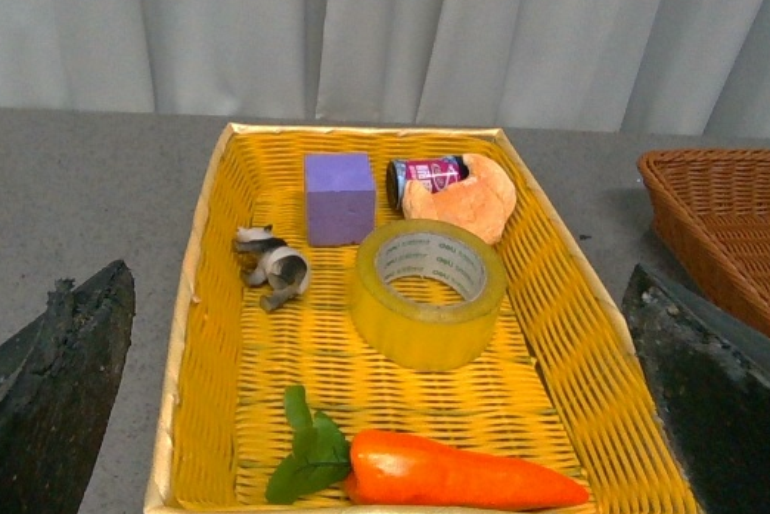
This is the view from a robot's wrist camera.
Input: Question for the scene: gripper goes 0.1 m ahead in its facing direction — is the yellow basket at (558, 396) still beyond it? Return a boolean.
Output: True
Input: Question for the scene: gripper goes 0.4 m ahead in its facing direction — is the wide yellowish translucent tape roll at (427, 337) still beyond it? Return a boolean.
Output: False
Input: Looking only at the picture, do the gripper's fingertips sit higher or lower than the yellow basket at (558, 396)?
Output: Higher
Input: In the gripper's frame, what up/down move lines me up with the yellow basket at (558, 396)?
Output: Down 0.262 m
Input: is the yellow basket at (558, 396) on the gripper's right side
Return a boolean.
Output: True
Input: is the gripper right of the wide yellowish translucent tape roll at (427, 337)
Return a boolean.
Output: False
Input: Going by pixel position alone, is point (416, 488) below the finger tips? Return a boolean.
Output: True
